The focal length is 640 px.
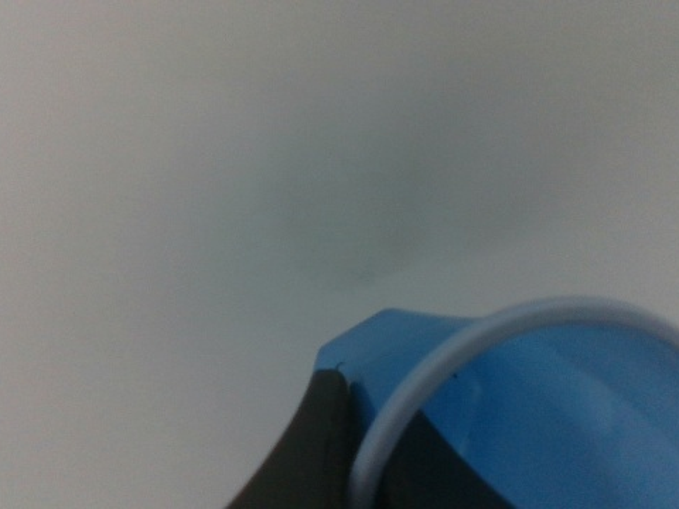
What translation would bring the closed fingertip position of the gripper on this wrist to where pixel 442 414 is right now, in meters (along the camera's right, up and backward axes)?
(0.024, -0.015, -0.058)

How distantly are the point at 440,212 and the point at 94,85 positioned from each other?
4.77 inches

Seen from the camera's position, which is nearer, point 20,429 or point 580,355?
point 580,355

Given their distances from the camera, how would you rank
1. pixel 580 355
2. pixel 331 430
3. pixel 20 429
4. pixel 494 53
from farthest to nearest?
pixel 494 53 → pixel 20 429 → pixel 580 355 → pixel 331 430

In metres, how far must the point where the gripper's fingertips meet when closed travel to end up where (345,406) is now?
0.019

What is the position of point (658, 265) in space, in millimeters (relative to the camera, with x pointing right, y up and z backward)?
(112, -4, -225)

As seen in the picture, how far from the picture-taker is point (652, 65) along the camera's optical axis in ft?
0.752

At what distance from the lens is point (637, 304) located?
0.717 feet

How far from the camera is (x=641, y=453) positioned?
0.171m

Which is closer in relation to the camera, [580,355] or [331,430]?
[331,430]

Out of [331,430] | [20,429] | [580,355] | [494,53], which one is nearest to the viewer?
[331,430]

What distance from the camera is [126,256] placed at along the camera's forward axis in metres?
0.205

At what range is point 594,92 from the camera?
0.746 ft

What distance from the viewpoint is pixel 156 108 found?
20.7 cm

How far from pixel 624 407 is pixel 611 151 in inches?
3.80

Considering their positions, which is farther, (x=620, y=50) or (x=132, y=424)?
(x=620, y=50)

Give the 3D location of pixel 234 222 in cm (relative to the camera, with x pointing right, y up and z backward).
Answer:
(-3.4, 1.0, -20.9)

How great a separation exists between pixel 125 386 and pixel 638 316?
169 mm

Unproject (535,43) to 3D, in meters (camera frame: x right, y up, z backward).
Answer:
(0.069, 0.075, -0.227)

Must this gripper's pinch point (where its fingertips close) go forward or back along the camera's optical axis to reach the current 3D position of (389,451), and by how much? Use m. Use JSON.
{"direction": "back", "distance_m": 0.032}

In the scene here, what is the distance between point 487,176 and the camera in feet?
0.724

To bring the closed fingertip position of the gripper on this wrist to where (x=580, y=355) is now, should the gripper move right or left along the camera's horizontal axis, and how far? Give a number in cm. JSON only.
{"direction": "right", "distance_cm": 6.1}

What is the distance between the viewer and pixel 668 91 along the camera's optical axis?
0.229 metres

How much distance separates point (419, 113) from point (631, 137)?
0.076m

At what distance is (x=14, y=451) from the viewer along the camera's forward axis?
0.659ft

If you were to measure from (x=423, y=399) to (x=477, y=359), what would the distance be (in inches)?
0.78

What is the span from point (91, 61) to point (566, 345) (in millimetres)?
171
